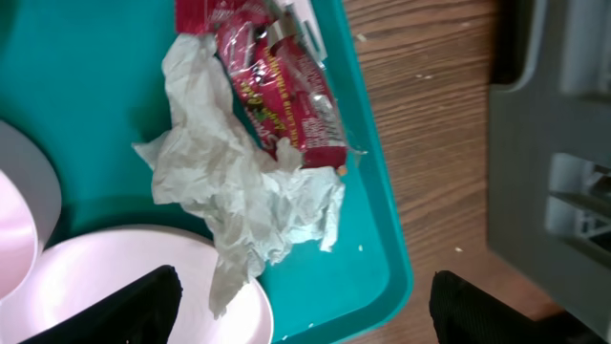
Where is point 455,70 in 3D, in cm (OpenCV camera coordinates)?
(10.3, -7.1, 21.3)

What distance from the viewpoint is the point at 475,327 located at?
72 millimetres

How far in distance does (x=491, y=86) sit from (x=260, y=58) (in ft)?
0.55

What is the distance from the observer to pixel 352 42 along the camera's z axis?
0.18 metres

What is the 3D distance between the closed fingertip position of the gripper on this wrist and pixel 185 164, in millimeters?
94

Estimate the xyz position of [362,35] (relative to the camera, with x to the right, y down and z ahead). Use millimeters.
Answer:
(35, -86, 194)

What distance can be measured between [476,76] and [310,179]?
14.0 cm

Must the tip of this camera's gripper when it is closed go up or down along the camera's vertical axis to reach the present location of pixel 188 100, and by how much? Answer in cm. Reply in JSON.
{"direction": "up", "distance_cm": 6.9}

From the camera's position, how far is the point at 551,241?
209mm

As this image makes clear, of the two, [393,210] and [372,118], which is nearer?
[372,118]

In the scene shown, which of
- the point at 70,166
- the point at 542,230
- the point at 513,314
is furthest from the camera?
the point at 542,230

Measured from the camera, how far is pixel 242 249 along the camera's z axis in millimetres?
199

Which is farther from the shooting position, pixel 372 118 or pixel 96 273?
pixel 96 273

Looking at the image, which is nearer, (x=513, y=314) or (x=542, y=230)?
(x=513, y=314)

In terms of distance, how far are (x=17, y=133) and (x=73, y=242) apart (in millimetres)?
73

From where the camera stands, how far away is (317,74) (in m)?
0.16

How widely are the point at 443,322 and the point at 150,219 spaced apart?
0.20 m

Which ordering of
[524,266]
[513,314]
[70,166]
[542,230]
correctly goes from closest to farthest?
[513,314], [70,166], [542,230], [524,266]

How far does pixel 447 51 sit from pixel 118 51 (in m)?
0.20

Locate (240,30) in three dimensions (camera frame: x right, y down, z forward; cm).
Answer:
(-3.2, -7.0, 15.2)

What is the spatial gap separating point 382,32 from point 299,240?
0.15 meters

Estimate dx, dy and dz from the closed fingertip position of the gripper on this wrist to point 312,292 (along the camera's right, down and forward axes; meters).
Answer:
(0.007, 0.070, 0.172)

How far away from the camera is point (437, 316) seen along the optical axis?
9.2 centimetres

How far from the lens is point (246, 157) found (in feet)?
0.56

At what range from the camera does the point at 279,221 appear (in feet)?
0.63

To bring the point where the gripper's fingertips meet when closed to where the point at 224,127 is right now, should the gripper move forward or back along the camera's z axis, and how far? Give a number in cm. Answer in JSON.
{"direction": "forward", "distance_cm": 6.4}

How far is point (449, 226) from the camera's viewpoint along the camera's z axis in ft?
0.88
